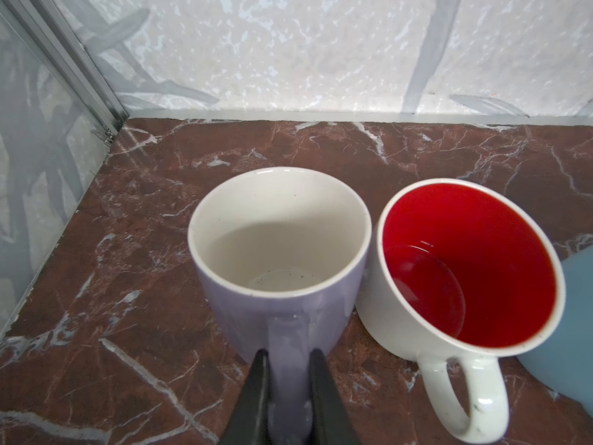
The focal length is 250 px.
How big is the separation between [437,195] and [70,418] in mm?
269

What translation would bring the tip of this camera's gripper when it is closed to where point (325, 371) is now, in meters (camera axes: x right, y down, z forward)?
(0.011, -0.010, -0.021)

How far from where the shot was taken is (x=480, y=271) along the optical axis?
6.28 inches

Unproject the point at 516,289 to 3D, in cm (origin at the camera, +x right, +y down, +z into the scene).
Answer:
(11.6, 3.3, 13.4)

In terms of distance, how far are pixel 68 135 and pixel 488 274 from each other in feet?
1.411

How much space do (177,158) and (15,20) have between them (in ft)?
0.583

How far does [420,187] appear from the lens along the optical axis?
14.2 cm

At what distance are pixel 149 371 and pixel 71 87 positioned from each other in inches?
12.09

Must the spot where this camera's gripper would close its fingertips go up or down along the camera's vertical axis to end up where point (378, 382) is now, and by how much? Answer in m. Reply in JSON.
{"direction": "down", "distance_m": 0.049}

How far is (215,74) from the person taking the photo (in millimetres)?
295

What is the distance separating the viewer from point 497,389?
10.8cm

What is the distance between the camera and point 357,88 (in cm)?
30.0

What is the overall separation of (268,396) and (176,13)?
319 mm

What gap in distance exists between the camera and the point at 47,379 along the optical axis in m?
0.173

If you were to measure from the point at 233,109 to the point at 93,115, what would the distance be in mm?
174

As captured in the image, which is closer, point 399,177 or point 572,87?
point 399,177

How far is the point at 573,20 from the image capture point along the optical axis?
0.236m

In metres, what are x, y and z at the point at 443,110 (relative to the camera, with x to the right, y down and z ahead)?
(0.183, -0.131, 0.314)

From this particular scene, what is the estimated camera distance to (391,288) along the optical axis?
11.4 centimetres

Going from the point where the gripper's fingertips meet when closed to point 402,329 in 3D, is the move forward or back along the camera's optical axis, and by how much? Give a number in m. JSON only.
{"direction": "forward", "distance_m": 0.031}

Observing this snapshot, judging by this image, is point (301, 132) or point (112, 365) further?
point (301, 132)

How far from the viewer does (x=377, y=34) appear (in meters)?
0.253

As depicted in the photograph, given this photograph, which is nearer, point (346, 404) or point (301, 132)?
point (346, 404)

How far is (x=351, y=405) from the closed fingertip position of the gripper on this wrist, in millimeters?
98

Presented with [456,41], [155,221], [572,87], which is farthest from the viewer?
[572,87]

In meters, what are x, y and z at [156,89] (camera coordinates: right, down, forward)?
(-0.178, -0.158, 0.313)

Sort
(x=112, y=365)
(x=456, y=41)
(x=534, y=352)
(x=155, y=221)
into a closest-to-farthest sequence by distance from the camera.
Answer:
(x=534, y=352) → (x=112, y=365) → (x=155, y=221) → (x=456, y=41)
